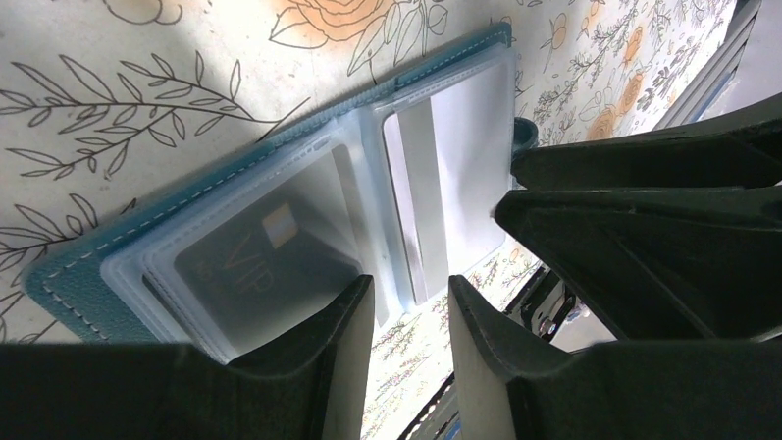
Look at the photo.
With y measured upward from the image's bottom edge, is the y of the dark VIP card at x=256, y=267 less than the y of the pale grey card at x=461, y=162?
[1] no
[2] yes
2
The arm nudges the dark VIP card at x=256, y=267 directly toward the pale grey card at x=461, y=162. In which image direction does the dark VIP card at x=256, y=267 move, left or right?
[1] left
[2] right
2
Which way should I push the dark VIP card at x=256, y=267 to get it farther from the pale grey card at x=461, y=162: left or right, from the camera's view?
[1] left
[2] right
1
